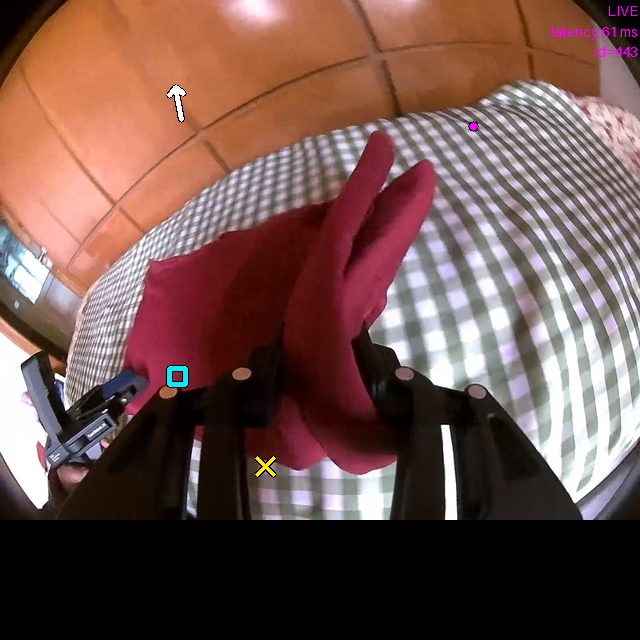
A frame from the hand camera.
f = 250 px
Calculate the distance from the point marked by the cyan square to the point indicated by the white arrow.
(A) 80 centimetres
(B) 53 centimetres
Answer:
(B) 53 centimetres
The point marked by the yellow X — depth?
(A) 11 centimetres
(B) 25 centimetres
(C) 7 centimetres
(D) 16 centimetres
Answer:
(D) 16 centimetres
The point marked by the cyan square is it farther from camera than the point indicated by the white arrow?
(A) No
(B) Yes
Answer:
(A) No
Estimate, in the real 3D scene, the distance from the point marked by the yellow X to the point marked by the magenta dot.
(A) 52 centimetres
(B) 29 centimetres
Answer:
(A) 52 centimetres
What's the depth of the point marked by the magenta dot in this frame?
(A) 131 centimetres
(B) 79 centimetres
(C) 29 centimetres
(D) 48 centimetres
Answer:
(C) 29 centimetres
